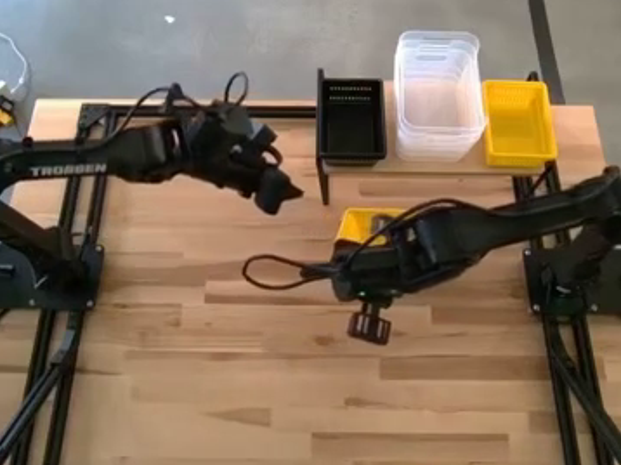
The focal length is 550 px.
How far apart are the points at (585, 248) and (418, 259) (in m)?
0.306
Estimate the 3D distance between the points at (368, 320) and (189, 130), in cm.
35.5
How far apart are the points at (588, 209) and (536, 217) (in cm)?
5.9
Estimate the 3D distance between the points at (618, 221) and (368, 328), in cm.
32.7
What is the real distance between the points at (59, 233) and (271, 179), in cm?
38.4
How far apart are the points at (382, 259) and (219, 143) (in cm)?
28.1
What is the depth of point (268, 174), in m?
0.806
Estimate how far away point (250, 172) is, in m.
0.840
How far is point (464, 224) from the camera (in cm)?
61.2
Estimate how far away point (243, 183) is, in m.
0.841
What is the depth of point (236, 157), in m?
0.824
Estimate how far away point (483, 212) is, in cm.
62.1
